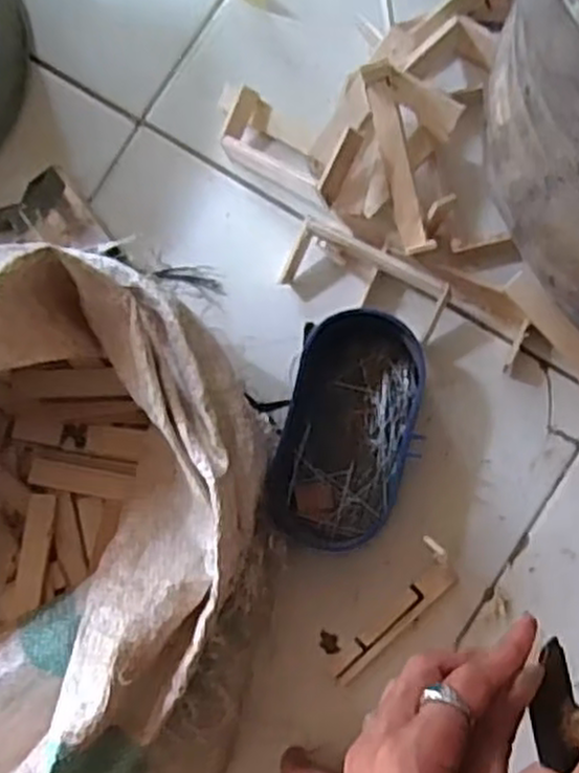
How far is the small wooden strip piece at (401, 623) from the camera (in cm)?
54.7
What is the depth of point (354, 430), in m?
0.528
